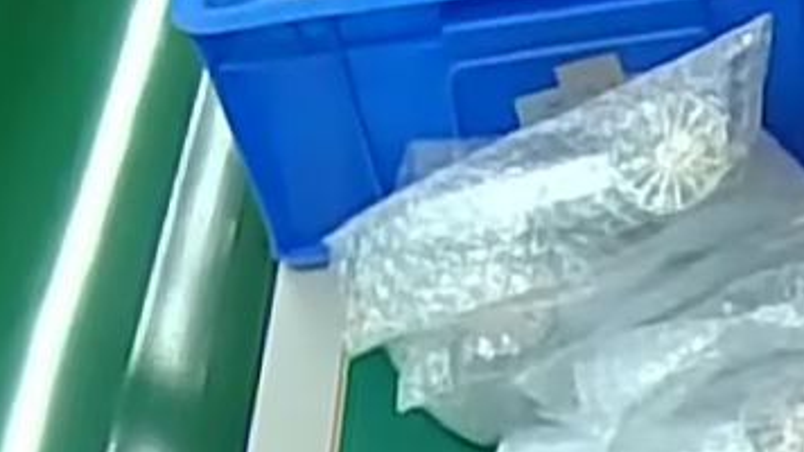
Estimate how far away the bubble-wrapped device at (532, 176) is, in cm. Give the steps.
Opposite edges: (344, 297), (762, 107)
True span ≈ 19.5 cm
Span in the image = √((762 − 344)² + (297 − 107)²) = 459 px
Focal length ≈ 1520 px
Distance from the camera = focal length × true span ÷ span in the image = 1520 × 19.5 ÷ 459 = 64.6 cm
